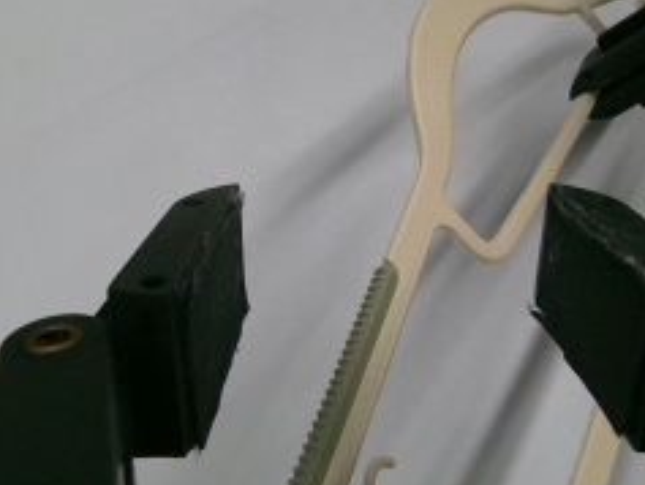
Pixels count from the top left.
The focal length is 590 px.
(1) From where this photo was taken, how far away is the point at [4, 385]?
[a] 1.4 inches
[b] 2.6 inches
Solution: [b] 2.6 inches
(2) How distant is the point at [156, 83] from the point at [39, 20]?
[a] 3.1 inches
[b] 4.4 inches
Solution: [a] 3.1 inches
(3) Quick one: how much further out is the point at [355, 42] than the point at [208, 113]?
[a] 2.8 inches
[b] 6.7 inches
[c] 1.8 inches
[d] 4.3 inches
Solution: [c] 1.8 inches
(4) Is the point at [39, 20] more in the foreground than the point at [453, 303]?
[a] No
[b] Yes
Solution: [a] No
